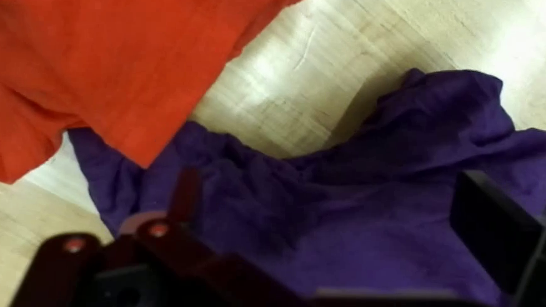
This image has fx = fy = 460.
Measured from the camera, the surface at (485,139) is 241 mm away.
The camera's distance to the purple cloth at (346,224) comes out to 220 mm.
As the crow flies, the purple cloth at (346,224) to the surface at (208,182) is 75 mm.
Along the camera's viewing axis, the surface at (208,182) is 243 mm out.
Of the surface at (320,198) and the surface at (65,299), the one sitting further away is the surface at (320,198).
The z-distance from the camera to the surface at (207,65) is 183 mm.
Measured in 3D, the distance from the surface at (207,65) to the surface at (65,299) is 117 mm.
